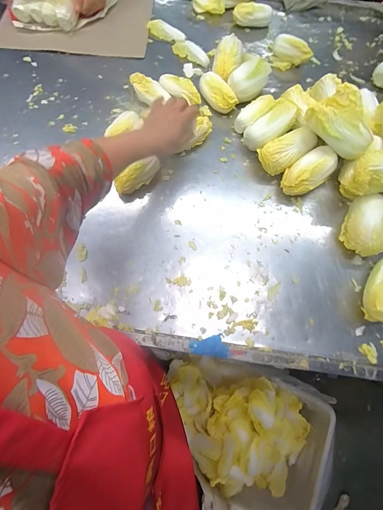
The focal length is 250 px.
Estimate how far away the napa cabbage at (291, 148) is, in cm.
58.2
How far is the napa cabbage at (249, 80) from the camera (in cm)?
64.7
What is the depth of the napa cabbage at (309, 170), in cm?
56.9
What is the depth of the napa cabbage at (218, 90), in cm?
63.8
